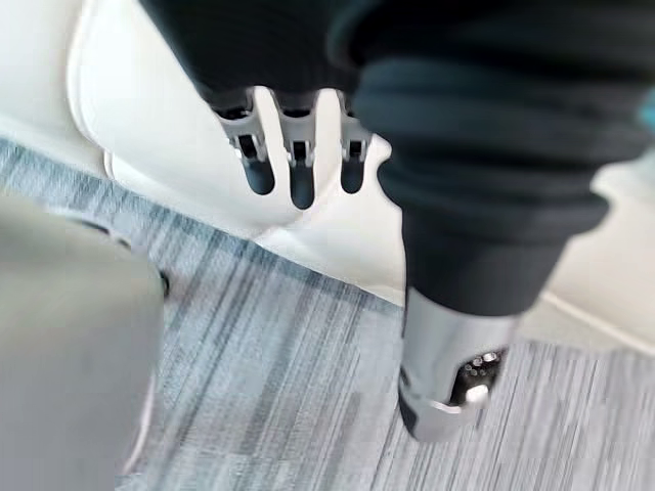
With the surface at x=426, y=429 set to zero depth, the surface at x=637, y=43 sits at -4.6 cm.
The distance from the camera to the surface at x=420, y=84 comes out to 5.2 cm.
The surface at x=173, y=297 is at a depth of 59.2 cm.
